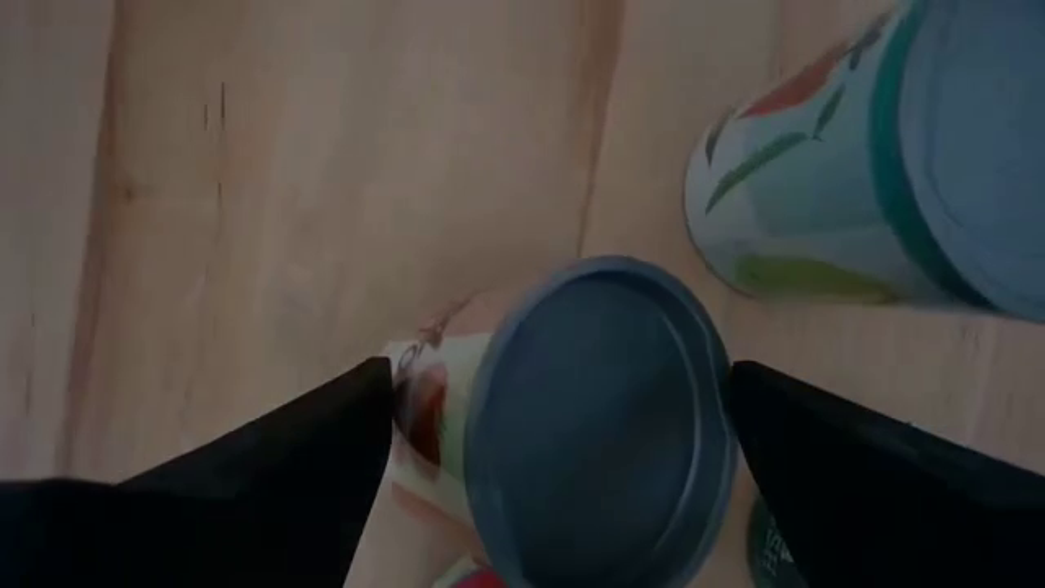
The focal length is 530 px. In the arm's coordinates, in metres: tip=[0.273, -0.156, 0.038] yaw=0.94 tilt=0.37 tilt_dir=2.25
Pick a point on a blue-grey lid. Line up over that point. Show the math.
Blue-grey lid: pixel (600, 448)
Where the gripper would land: (574, 391)
Gap right in the picture ≈ 0.003 m
Gap up in the picture ≈ -0.010 m
Picture right, in the arm's axes = (cos(yaw), sin(yaw)) = (cos(0.94), sin(0.94)) = (0.590, 0.808)
Picture up, in the arm's axes = (-sin(yaw), cos(yaw)) = (-0.808, 0.590)
Move = gap right × picture right + gap up × picture up = 0.003 × (0.590, 0.808) + (-0.010) × (-0.808, 0.590) = (0.010, -0.003) m
Target = tip + move = (0.273, -0.156) + (0.010, -0.003) = (0.283, -0.159) m
Length of the move = √(0.010² + (-0.003)²) = 0.010 m
Lined up to begin with (within 0.02 m)? 0.010 < 0.02, so yes
